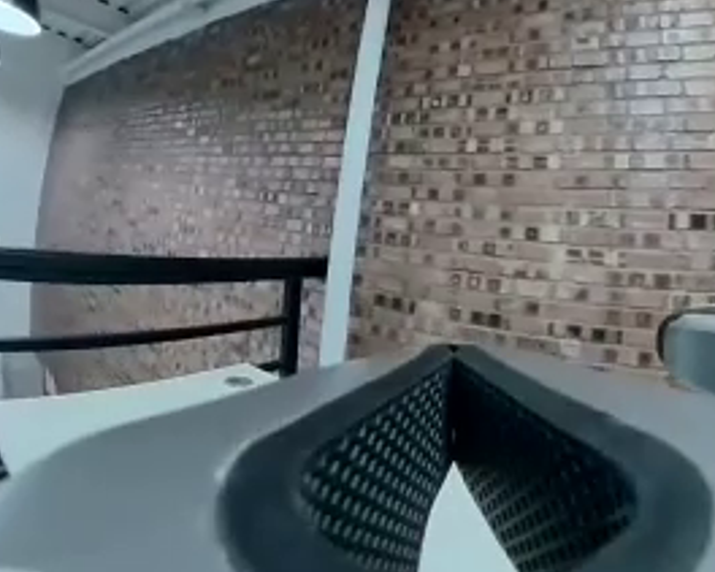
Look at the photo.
quick check: the surface at x=421, y=223 or the surface at x=586, y=345 closer to cam? Answer: The surface at x=586, y=345
Please estimate how far the surface at x=586, y=345 lies from the surface at x=450, y=180. (Unit: cm) No need to be exact. Answer: ~74 cm
Which is the more faraway one, the surface at x=450, y=180 or the surface at x=250, y=17? Answer: The surface at x=250, y=17
Find the depth of the surface at x=591, y=20. (Unit: cm) No need to be exact. Answer: ~103 cm
What's the straight distance from the surface at x=480, y=23 over to the surface at x=421, y=223, in cm? No need to be exact. Answer: ~83 cm
Can you tell if the surface at x=96, y=112 is more than 200 cm away from the camera? Answer: Yes
Now find how far the surface at x=96, y=112 is from the surface at x=591, y=20. (Unit: cm) No need to be exact. Answer: ~465 cm
Estimate how far from the lens the surface at x=480, y=23 is. (Unit: cm) No need to be exact. Answer: ~129 cm
